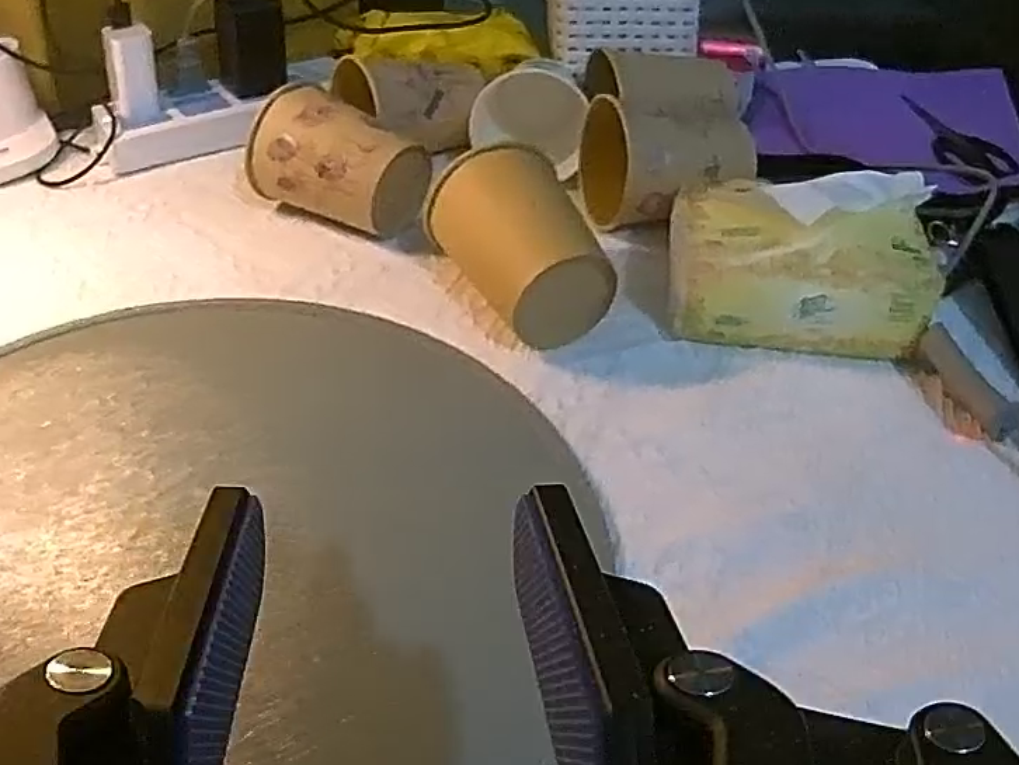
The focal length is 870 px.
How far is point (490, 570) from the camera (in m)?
0.275
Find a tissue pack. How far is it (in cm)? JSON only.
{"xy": [797, 270], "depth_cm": 34.1}
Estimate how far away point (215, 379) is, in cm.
36.6
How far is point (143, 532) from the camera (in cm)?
29.3
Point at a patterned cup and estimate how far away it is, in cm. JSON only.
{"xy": [336, 177], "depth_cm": 44.5}
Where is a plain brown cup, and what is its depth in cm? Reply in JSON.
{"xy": [525, 261], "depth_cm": 35.7}
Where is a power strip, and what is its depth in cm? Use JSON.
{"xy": [176, 138], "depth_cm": 55.4}
